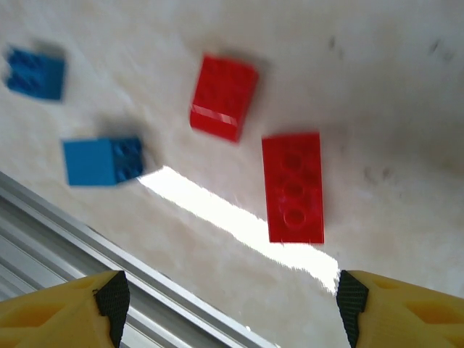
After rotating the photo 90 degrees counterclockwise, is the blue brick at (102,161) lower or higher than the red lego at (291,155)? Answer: lower
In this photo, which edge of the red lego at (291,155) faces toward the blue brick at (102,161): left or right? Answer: left
